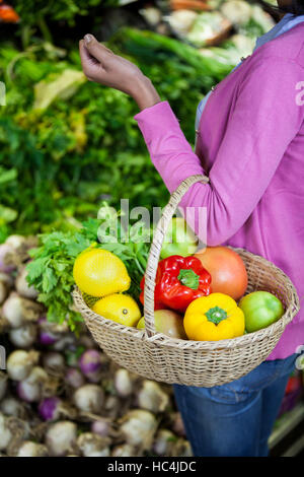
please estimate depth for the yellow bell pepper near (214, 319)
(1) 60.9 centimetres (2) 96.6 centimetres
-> (2)
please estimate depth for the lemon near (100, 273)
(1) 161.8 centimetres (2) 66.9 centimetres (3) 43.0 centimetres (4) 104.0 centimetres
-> (4)
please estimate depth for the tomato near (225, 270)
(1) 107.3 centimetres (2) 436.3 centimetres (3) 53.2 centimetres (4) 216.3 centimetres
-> (1)
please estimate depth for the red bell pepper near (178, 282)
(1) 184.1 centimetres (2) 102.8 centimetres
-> (2)
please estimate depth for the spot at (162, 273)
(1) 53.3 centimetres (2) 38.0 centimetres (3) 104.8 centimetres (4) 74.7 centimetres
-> (3)
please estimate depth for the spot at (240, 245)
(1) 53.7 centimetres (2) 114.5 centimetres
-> (2)
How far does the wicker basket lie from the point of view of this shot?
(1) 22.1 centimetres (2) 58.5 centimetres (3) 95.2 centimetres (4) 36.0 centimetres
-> (3)
